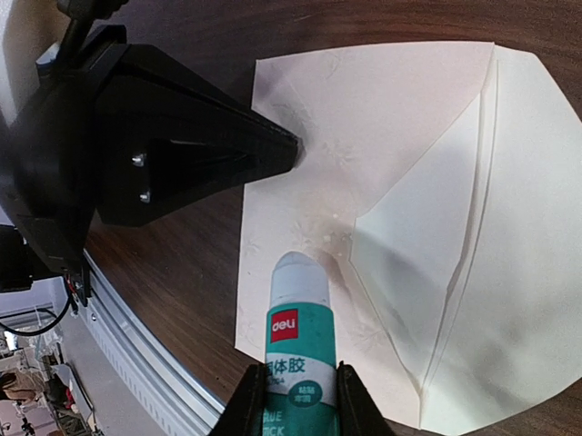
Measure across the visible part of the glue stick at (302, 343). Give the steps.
Real size ≈ 2.1 cm
Endpoints: (266, 343), (335, 343)
Size in pixels = 335 − 266 = 69 px
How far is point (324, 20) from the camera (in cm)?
12.2
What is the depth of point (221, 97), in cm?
10.9
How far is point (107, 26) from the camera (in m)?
0.11
